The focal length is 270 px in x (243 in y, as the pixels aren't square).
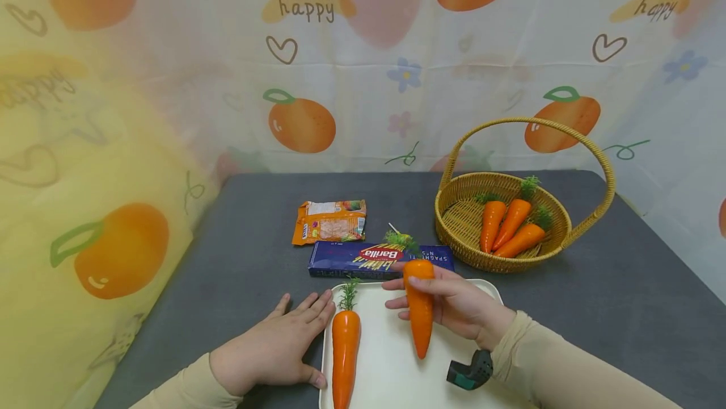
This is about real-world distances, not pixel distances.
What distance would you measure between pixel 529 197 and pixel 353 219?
386 millimetres

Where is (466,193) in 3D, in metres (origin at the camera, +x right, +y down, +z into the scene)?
(0.232, -0.030, 0.657)

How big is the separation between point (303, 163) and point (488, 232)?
503 mm

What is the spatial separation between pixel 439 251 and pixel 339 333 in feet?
0.788

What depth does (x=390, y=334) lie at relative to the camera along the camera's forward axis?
0.446 metres

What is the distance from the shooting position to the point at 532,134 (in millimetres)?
667

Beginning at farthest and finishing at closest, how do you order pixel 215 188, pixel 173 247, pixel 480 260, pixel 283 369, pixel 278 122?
pixel 215 188 → pixel 278 122 → pixel 173 247 → pixel 480 260 → pixel 283 369

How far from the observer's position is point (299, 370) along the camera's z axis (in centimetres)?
36.7

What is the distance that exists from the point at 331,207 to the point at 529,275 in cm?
43.3

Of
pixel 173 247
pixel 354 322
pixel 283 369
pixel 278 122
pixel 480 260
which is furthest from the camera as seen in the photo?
pixel 278 122

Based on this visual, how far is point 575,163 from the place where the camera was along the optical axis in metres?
0.746

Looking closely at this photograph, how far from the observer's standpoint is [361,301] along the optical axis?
1.603 ft

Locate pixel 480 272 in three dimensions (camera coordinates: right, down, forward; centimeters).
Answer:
(21.2, 14.3, 52.3)

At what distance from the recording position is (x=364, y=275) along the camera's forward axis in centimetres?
51.2

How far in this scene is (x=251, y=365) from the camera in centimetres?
32.5

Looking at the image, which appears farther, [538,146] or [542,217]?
[538,146]

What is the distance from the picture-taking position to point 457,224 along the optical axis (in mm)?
612

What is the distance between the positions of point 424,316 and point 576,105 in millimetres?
608

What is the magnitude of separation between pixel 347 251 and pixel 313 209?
160mm

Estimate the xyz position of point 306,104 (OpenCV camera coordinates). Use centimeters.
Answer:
(-13.6, -23.9, 58.9)

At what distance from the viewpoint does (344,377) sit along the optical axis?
0.388 m

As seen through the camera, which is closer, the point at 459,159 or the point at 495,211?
the point at 495,211

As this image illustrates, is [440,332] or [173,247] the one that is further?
[173,247]
